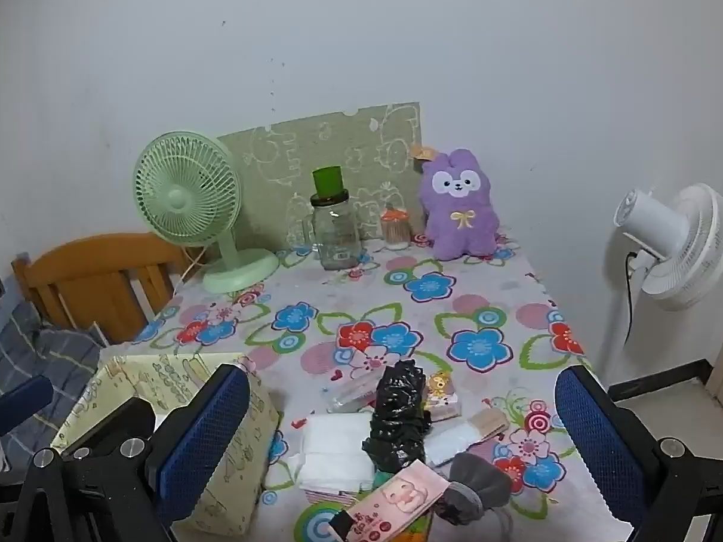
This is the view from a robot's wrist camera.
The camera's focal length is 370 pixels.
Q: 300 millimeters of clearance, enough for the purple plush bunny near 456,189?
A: yes
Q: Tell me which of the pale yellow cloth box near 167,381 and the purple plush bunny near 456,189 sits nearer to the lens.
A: the pale yellow cloth box
